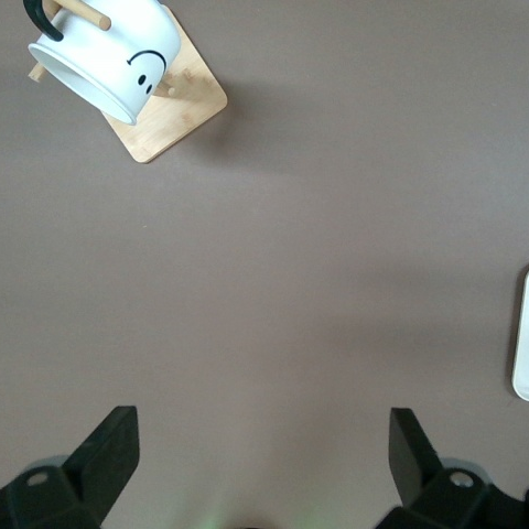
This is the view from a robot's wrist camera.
(1) Alignment to the cup, two components please: lateral and vertical. I need it in metres. Use a full sentence.
Solution: To line the gripper up with the cup, it should move 0.126 m left and 0.203 m up.
(2) Tell me whether the jaws would still fall short of the cup once pushed 0.35 m along their axis.
Solution: No.
